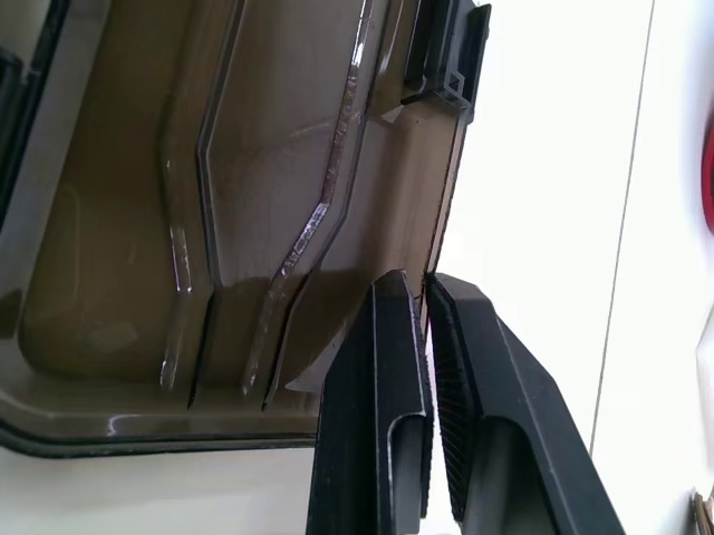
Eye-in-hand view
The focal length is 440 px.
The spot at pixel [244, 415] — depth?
3.3 inches from the camera.
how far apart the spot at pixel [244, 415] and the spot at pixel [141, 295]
Just about 1.2 inches.
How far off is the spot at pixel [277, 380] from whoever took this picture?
It's roughly 3.5 inches from the lens.
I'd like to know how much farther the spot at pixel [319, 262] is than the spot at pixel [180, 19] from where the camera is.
Just about 0.8 inches.
